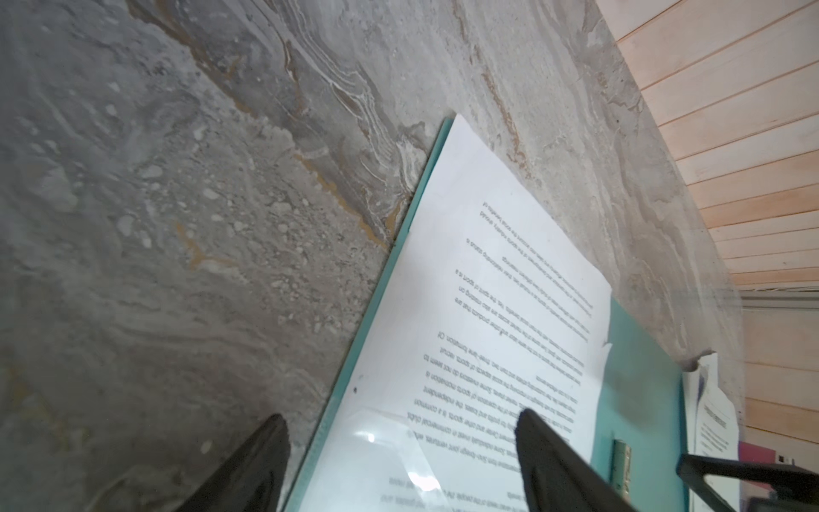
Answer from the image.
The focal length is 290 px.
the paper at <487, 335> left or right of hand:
right
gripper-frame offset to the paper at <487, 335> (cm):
right: 5.2 / down: 2.1 / forward: 6.9
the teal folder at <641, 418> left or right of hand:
right
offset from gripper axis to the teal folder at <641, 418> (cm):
right: 23.5 / down: 16.1
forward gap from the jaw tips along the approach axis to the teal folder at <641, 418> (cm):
12.1
